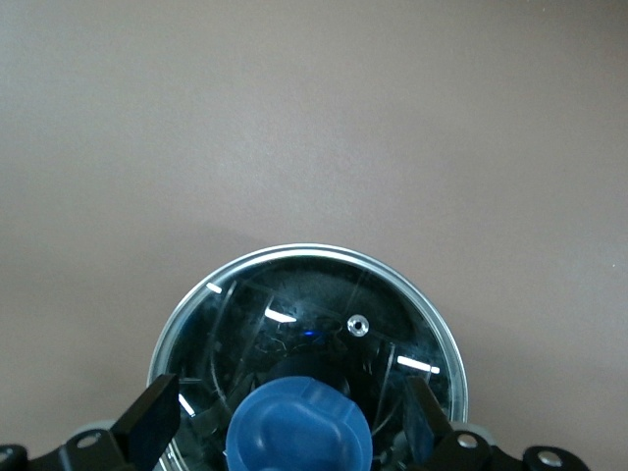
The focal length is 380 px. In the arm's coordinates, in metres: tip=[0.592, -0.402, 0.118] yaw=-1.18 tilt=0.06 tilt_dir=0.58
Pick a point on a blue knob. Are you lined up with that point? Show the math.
Blue knob: pixel (300, 431)
Going straight down, the gripper lands at: (293, 383)
Gap right in the image ≈ 0.003 m
Gap up in the image ≈ -0.019 m
Image right, in the arm's axes = (cos(yaw), sin(yaw)) = (cos(-1.18), sin(-1.18)) = (0.381, -0.925)
Image up, in the arm's axes = (-sin(yaw), cos(yaw)) = (0.925, 0.381)
Move = gap right * image right + gap up * image up = 0.003 * (0.381, -0.925) + (-0.019) * (0.925, 0.381) = (-0.016, -0.010) m
New position = tip + move = (0.592, -0.402) + (-0.016, -0.010) = (0.576, -0.412) m
Length of the move = sqrt((-0.016)^2 + (-0.010)^2) = 0.019 m
Lined up (within 0.02 m)? 0.019 < 0.02, so yes
